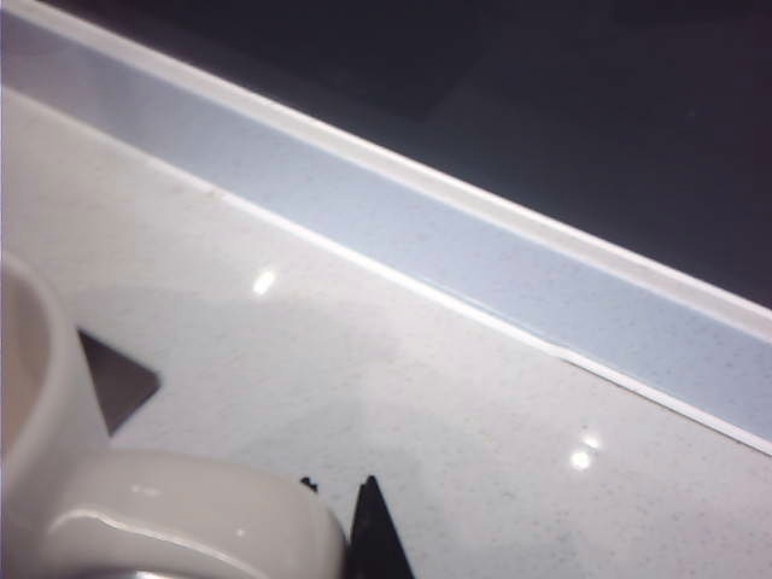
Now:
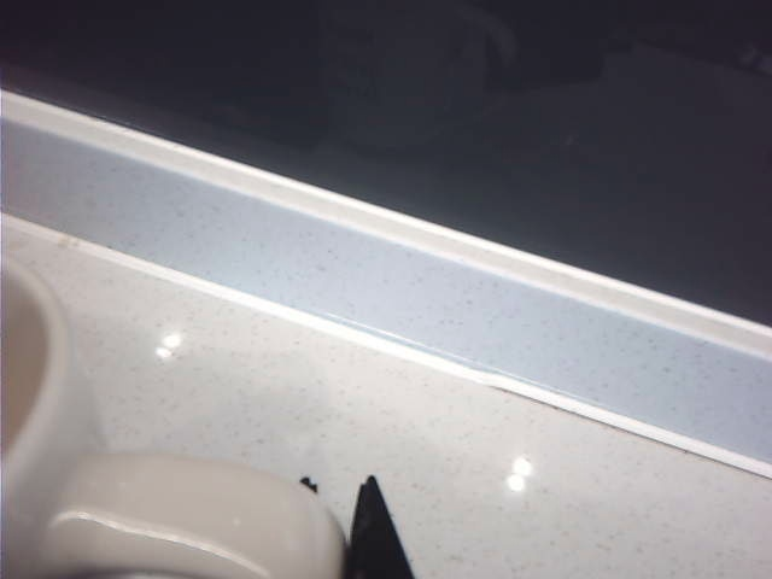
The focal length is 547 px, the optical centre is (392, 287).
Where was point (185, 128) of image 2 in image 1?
[320, 105]
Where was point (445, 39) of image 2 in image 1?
[557, 45]
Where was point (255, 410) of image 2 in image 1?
[355, 350]
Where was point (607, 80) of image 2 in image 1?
[705, 94]
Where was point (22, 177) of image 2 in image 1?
[184, 136]
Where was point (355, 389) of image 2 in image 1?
[439, 344]
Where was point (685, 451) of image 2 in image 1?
[737, 442]
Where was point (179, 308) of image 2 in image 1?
[299, 258]
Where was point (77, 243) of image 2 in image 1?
[223, 194]
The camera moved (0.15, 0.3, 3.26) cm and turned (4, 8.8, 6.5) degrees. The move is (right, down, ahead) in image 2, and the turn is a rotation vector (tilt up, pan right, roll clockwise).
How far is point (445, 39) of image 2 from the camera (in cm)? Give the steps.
Match in image 1: (557, 45)
Lens distortion: small
Corrected for the turn = (557, 45) rotated by (-4, -8.8, -6.5) degrees = (441, 84)
Disparity in y = 84 − 39 = 45 px
Pixels from centre = 84 − 287 = -203 px
Depth = (focal length × move down − pixels from centre × move ahead) ÷ disparity = (547 × 0.3 − (-203) × 3.26) ÷ 45 = (164.1 − (-661.78)) ÷ 45 = 825.88 ÷ 45 = 18.4 cm
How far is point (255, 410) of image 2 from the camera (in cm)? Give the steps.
Match in image 1: (355, 350)
Lens distortion: small
Corrected for the turn = (355, 350) rotated by (-4, -8.8, -6.5) degrees = (278, 400)
Disparity in x = 278 − 255 = 23 px
Pixels from centre = 278 − 392 = -114 px
Depth = (focal length × move right − pixels from centre × move ahead) ÷ disparity = (547 × 0.15 − (-114) × 3.26) ÷ 23 = (82.05 − (-371.64)) ÷ 23 = 453.69 ÷ 23 = 19.7 cm
